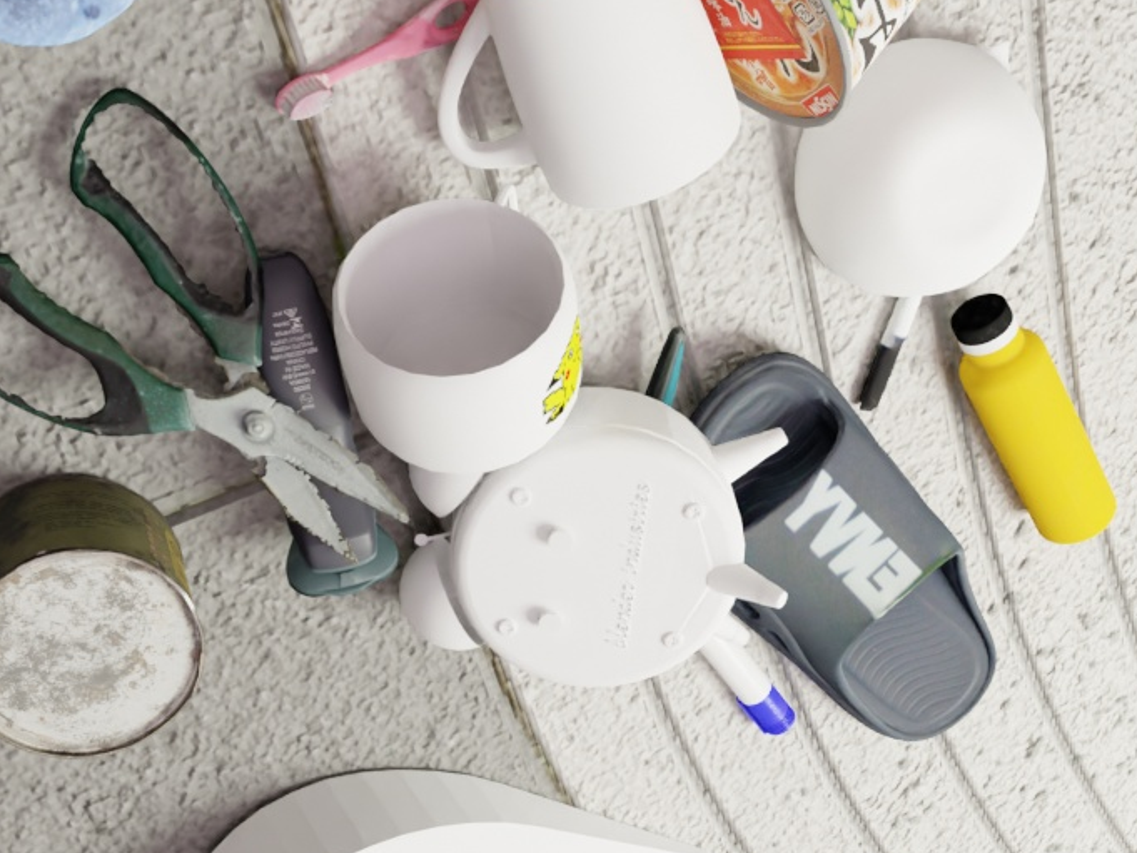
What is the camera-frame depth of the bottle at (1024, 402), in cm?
76.3
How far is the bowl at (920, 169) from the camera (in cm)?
67.0
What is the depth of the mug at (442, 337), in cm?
60.4
